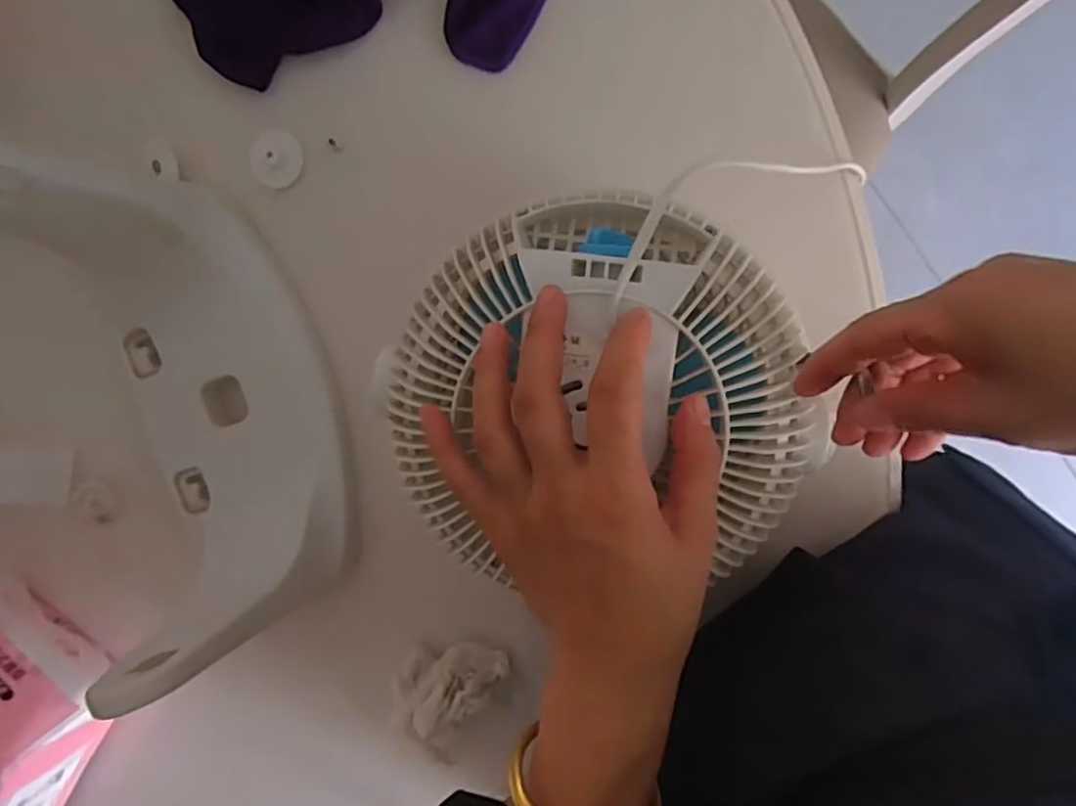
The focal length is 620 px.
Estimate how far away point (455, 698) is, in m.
0.387
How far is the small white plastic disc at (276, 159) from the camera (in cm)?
40.0
